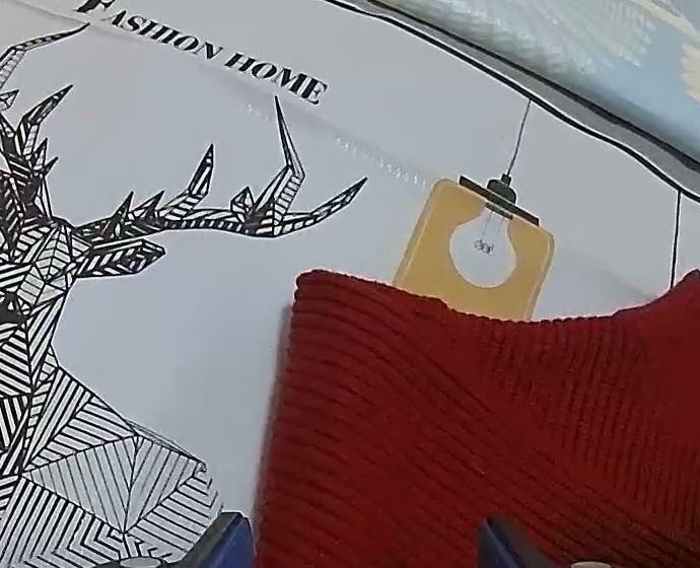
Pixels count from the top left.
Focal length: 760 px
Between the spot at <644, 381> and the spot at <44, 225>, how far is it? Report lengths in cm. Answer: 24 cm
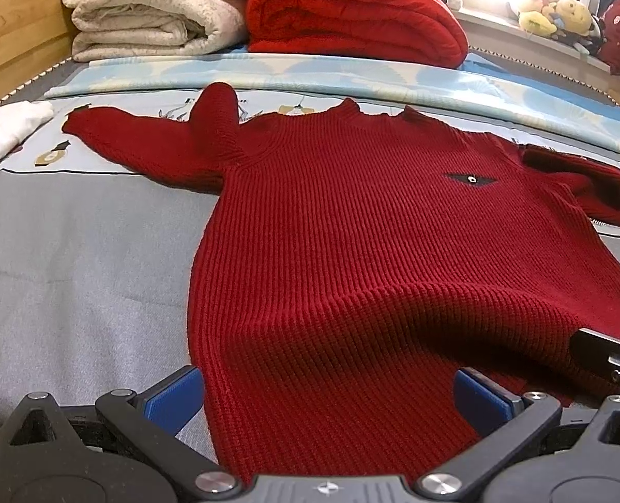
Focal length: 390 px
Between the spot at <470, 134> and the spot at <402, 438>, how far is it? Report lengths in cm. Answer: 50 cm
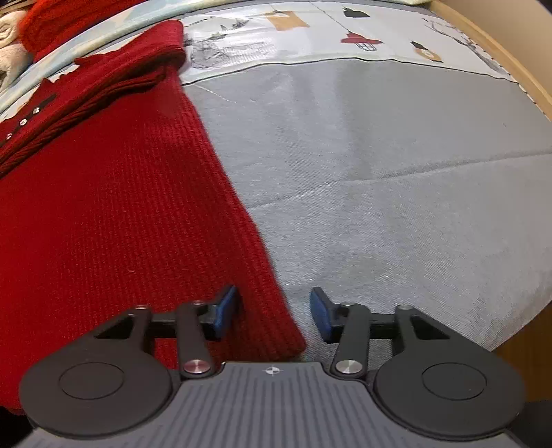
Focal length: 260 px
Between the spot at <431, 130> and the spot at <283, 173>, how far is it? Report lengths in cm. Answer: 18 cm
